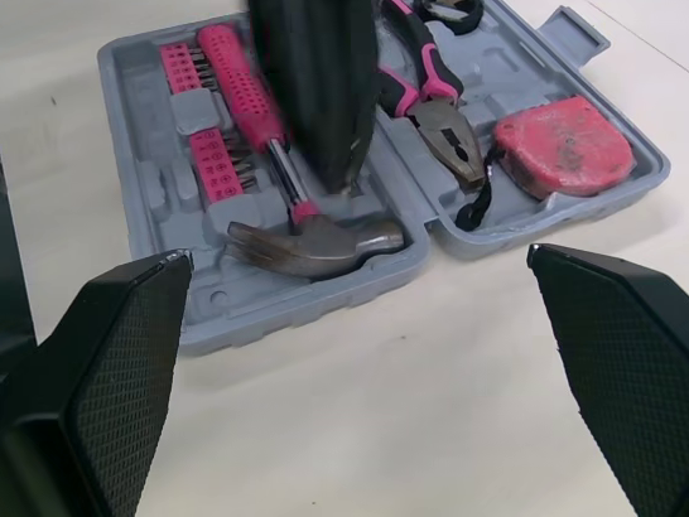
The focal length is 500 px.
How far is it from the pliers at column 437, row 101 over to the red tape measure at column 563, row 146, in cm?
6.7 centimetres
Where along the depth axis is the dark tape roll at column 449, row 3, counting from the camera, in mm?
337 millimetres
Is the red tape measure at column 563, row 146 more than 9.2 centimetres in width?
Nope
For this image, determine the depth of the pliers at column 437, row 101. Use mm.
267 millimetres
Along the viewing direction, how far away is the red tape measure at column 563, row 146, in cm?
24.0 centimetres
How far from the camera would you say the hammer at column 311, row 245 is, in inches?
8.3 inches
